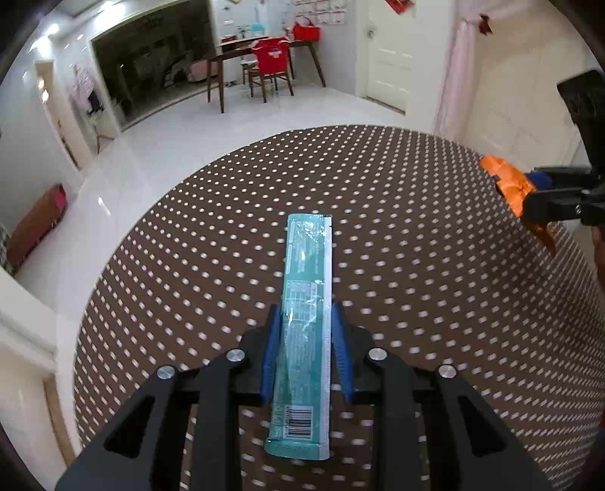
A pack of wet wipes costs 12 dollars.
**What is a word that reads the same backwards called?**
It is called a palindrome.

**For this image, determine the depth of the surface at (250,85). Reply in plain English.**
It's about 251.8 centimetres away.

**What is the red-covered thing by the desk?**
It is a chair.

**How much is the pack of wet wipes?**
12 dollars

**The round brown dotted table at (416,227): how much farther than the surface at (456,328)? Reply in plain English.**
4.5 centimetres farther.

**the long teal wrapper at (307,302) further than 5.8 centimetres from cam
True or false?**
True.

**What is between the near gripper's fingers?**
A long teal packet with a barcode is between the fingers.

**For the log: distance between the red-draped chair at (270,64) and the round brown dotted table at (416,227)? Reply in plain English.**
I get 287.7 centimetres.

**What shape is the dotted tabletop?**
The dotted tabletop is round.

